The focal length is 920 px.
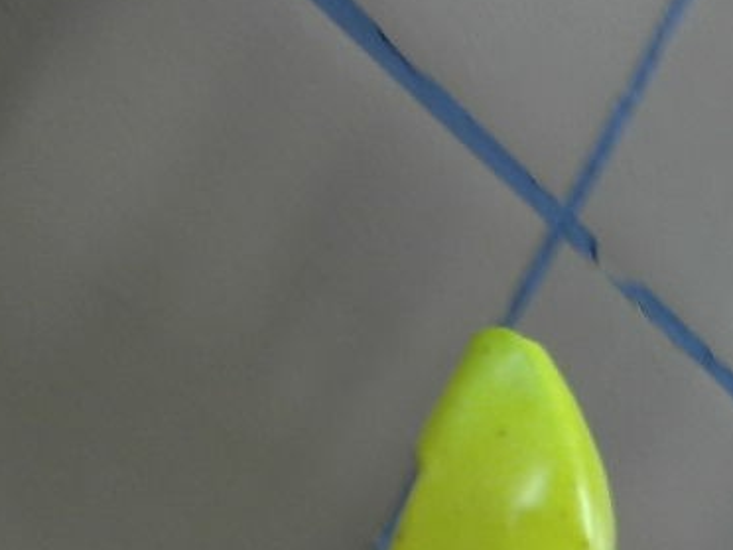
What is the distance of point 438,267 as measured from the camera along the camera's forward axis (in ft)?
1.117

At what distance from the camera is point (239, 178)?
0.291 meters

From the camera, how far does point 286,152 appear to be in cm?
29.8

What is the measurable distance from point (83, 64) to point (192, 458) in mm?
129

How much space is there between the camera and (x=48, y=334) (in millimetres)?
270

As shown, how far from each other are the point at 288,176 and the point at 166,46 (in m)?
0.057

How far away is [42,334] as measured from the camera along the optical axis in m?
0.269

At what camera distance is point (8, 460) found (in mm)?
272

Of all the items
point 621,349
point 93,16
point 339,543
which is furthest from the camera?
point 621,349

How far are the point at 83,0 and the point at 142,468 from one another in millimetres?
143

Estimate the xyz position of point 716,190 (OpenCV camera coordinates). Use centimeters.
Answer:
(16.2, -3.9, 41.7)

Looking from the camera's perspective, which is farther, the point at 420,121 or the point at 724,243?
the point at 724,243

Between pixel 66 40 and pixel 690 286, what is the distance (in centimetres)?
29.6

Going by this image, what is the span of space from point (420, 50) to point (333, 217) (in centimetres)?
6.6

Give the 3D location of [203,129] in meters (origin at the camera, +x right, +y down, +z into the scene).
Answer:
(-0.050, -0.045, 0.281)

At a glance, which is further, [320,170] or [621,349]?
[621,349]

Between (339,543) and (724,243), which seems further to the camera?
(724,243)

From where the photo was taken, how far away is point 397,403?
13.52 inches

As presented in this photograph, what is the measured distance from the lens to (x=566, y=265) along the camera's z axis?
1.232ft

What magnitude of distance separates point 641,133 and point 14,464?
0.888 feet

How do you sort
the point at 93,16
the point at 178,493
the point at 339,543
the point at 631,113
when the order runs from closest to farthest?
the point at 93,16 → the point at 178,493 → the point at 339,543 → the point at 631,113

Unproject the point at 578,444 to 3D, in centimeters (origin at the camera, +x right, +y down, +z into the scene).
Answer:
(3.1, 2.4, 13.2)

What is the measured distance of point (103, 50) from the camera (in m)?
0.261
